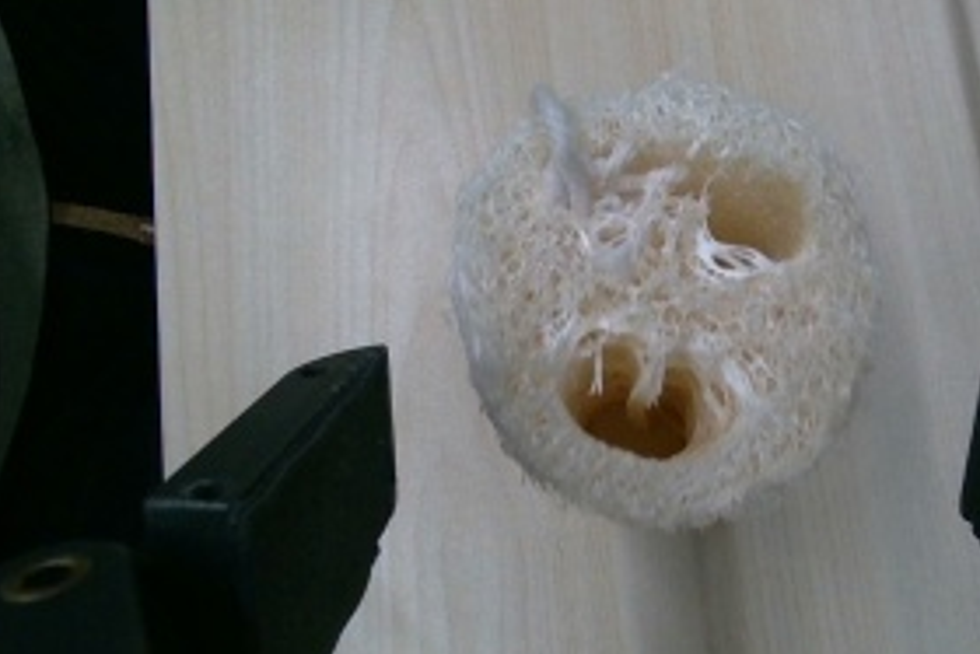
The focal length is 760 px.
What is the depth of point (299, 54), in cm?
20.1
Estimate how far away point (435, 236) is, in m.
0.19
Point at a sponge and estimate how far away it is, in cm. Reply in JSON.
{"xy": [666, 292], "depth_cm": 10.4}
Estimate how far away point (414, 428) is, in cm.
18.4
